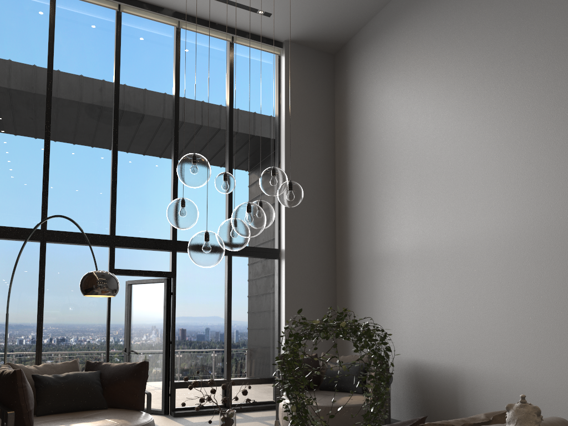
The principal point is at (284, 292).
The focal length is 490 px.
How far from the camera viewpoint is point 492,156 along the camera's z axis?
17.4 ft

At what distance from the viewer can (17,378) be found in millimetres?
3931

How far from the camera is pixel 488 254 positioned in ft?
17.4

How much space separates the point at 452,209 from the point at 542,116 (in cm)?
137

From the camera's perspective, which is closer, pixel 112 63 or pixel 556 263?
pixel 556 263

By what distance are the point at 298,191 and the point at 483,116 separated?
323 centimetres

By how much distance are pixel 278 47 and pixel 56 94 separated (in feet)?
11.7

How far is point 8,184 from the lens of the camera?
628cm

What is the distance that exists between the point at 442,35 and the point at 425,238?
2.52 m

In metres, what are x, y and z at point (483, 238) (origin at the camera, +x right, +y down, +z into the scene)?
(2.21, -0.59, 5.37)

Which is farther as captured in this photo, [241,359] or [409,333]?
[241,359]

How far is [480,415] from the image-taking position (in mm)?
2273

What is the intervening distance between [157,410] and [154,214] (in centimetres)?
283

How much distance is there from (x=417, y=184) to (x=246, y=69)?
11.8 ft

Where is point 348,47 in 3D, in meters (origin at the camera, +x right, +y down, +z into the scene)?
(1.06, -4.01, 7.98)

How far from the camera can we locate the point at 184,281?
7.22m

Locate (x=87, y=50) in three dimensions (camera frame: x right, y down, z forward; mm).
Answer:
(-2763, -3400, 6842)

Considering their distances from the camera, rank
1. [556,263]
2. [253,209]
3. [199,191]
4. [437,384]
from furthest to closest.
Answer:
[199,191], [437,384], [556,263], [253,209]

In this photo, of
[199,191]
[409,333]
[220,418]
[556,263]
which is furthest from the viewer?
[199,191]

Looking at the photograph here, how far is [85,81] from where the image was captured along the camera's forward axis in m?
6.79

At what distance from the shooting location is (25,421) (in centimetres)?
394

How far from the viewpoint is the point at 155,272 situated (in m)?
6.93
